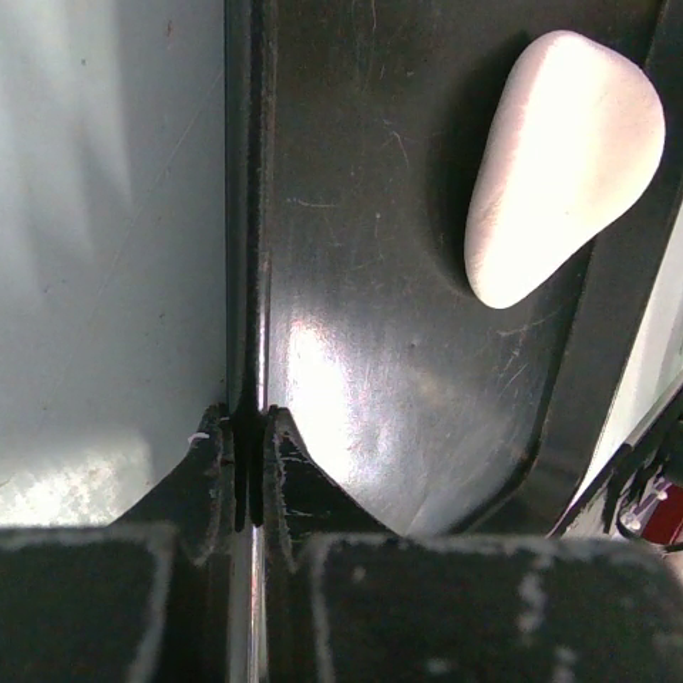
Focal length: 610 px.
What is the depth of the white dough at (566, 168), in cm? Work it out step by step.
Physical size: about 7.7 cm
Edge pixels: (524, 296), (606, 49)
Size in the image = sqrt((606 - 524)^2 + (296 - 49)^2) = 260 px
Distance = focal length * physical size / size in the image = 610 * 7.7 / 260 = 18.1 cm
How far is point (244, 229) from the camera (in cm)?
12.2
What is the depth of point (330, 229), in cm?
15.4
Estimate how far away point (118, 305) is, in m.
0.12
